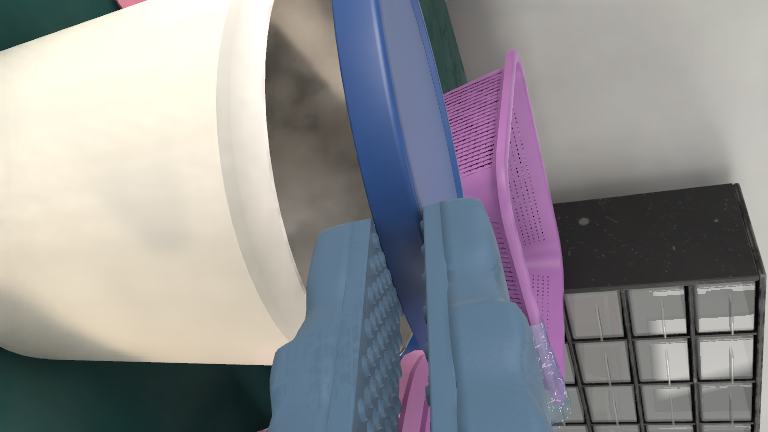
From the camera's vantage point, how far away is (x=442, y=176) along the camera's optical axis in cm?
19.8

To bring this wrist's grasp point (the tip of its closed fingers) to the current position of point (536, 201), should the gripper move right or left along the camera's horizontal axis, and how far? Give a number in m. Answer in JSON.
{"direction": "right", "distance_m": 0.171}

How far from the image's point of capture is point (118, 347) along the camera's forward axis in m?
0.177

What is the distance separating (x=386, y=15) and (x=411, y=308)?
6.3cm

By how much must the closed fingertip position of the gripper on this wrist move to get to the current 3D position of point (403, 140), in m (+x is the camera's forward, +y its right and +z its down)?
(-0.010, 0.002, -0.023)

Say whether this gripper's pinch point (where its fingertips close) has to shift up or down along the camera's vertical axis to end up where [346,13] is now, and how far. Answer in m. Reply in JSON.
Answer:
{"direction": "up", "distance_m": 0.047}

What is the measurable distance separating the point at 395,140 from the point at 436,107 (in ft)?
0.324

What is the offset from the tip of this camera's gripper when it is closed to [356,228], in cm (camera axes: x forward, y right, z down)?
(-0.8, -0.6, -0.7)

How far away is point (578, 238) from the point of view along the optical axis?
2.901 ft

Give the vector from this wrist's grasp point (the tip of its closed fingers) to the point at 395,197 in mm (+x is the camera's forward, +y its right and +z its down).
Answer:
(-8, 1, -12)

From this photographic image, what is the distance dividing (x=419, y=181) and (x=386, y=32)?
33 millimetres

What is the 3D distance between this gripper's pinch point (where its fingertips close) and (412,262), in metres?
0.006

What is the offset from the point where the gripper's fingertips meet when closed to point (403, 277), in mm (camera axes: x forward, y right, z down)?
(-1, 3, 3)

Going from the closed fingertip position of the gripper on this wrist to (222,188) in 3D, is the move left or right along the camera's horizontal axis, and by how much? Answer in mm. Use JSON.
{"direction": "left", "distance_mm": 33}

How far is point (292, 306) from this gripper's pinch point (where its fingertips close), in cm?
2.3

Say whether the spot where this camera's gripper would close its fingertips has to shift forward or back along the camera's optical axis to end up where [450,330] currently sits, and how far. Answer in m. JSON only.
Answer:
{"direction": "back", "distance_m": 0.041}

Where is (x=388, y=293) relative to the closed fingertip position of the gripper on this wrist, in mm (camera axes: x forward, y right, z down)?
(-7, 0, 5)

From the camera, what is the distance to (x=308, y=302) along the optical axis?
0.377 ft

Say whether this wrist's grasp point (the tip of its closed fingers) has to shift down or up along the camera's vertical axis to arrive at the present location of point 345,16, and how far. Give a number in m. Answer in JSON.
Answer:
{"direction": "up", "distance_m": 0.046}

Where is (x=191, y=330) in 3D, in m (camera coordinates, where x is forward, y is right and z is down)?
(0.160, -0.045, 0.026)
